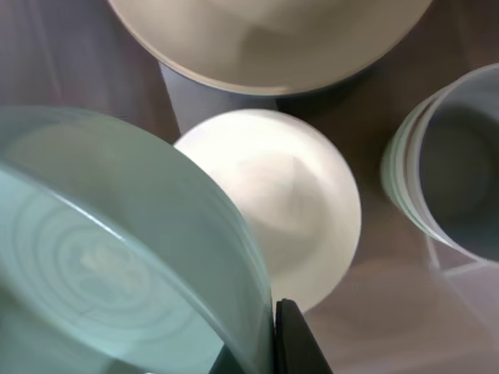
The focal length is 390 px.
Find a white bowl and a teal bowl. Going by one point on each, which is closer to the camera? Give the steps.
White bowl: at (275, 164), depth ≈ 26.2 cm
Teal bowl: at (78, 288), depth ≈ 12.7 cm
Depths: 12.7 < 26.2
Answer: teal bowl
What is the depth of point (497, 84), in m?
0.171
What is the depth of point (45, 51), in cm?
29.7
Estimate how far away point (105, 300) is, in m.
0.128
